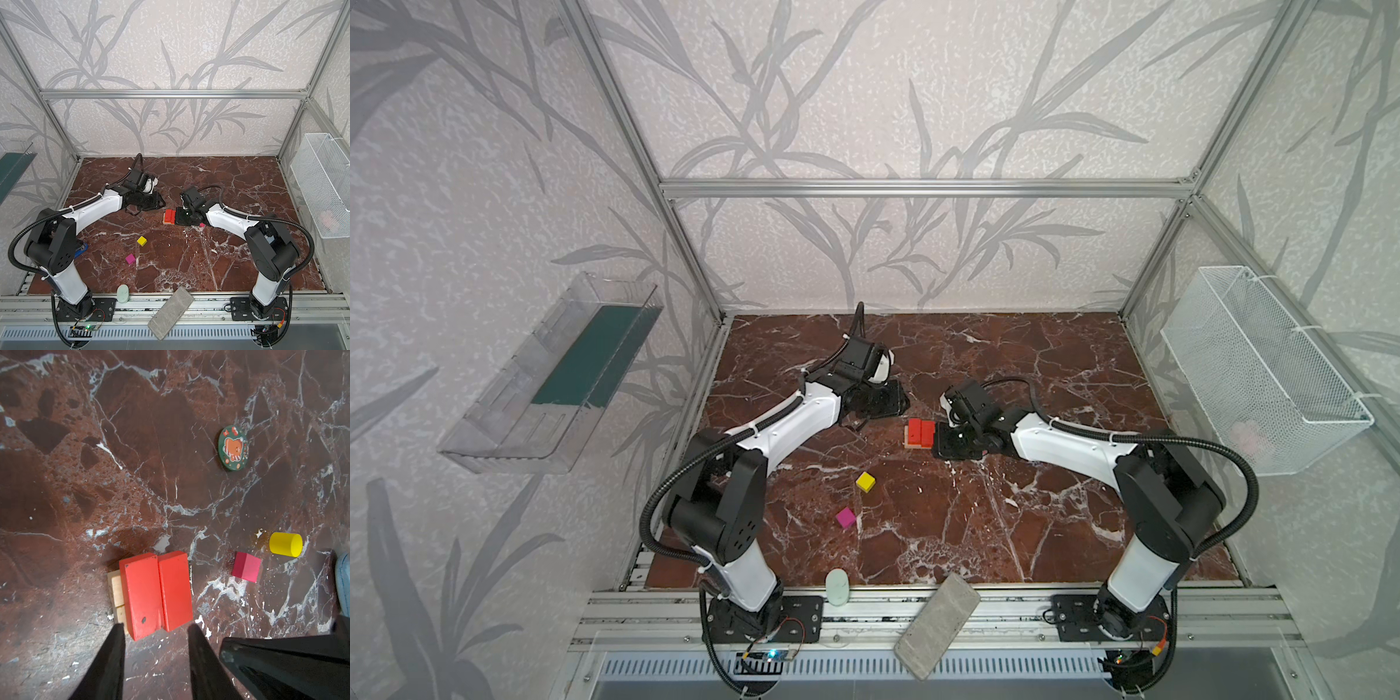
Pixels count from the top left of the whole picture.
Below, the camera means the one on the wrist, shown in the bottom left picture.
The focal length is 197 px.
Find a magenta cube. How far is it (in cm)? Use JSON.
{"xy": [245, 566], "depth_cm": 24.2}
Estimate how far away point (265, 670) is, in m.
0.132
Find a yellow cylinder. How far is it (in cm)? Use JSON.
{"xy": [285, 544], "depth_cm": 27.0}
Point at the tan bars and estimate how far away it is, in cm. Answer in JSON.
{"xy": [116, 592], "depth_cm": 16.4}
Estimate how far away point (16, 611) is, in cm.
14.1
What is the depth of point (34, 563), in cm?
14.5
